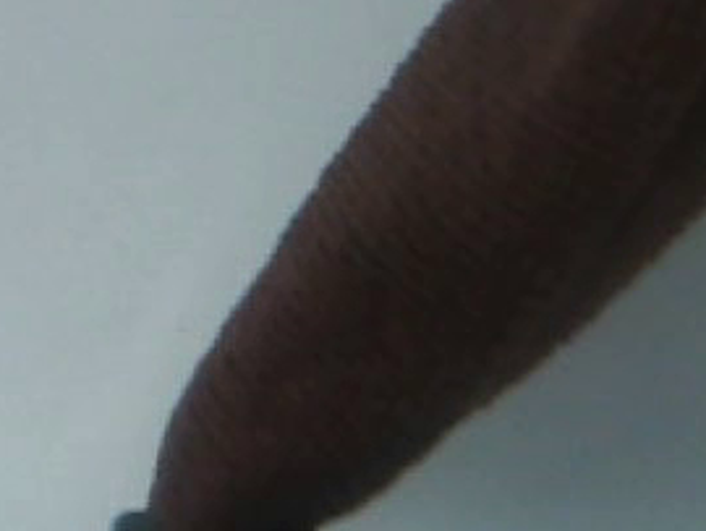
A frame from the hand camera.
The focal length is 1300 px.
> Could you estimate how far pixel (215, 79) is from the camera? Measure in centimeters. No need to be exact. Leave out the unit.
33
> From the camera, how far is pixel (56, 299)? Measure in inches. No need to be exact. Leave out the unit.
13
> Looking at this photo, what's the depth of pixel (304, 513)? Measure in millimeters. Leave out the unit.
106
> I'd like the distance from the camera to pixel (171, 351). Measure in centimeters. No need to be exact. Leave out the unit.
33
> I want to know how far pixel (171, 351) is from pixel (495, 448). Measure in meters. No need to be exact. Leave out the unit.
0.08
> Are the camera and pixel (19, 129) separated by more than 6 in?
yes
